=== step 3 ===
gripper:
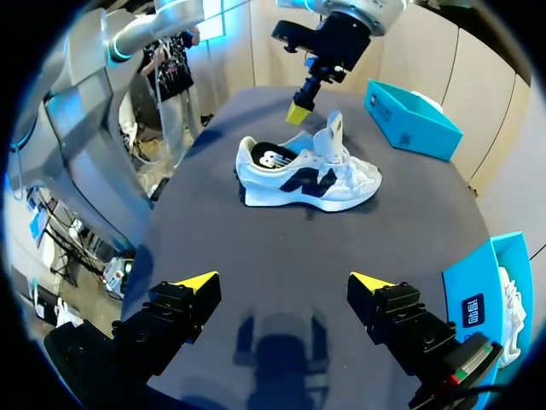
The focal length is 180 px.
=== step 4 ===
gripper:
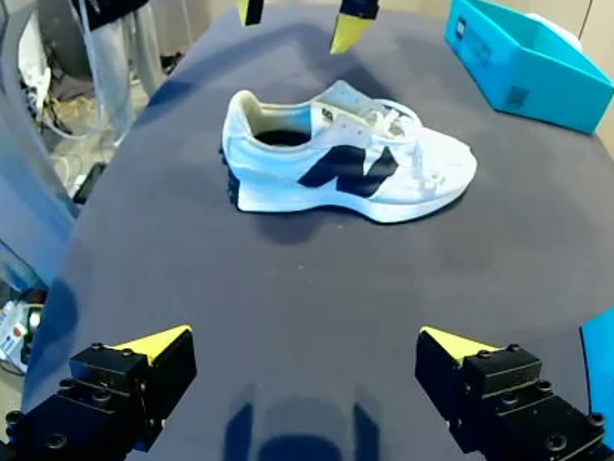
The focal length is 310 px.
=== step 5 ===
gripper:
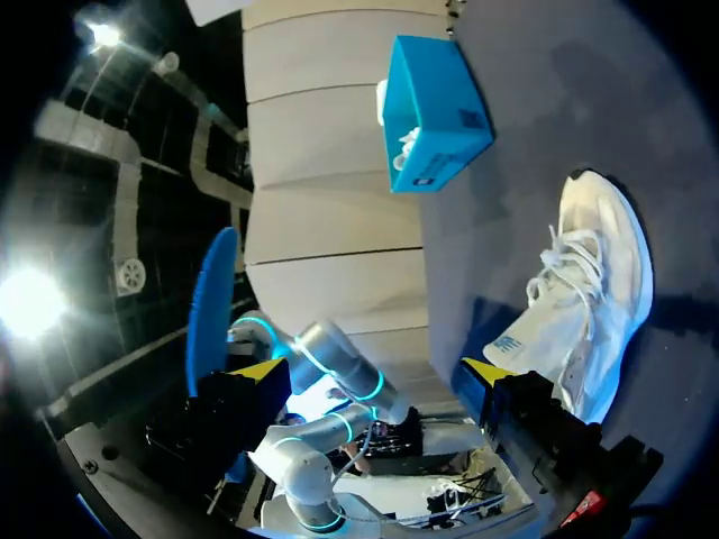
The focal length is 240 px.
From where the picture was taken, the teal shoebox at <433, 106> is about 322 mm away.
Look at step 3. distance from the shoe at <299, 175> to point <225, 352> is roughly 305 mm
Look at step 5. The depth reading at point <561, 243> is 160 mm.
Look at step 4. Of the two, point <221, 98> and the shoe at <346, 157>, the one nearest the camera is the shoe at <346, 157>.
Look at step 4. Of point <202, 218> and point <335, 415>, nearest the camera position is point <335, 415>.
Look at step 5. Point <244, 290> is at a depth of 5994 mm.
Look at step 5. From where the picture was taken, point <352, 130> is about 1653 mm away.
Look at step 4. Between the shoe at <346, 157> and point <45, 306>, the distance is 393 mm.
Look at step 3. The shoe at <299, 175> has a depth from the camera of 290 mm.
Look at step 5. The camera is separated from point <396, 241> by 1670 mm.
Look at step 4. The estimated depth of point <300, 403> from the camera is 237 mm.
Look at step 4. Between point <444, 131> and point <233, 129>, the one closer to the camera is point <233, 129>.
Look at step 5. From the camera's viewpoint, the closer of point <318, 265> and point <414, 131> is point <414, 131>.
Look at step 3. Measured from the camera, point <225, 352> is 194 mm away.
